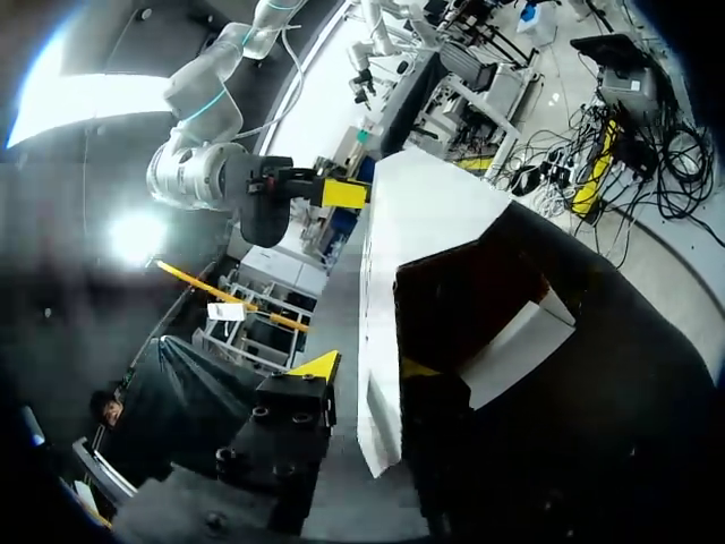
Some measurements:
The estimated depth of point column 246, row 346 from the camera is 2.86 metres.
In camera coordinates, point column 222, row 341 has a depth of 2.68 metres.
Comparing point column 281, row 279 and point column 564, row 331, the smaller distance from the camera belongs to point column 564, row 331.
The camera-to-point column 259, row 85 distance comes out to 3.29 metres.
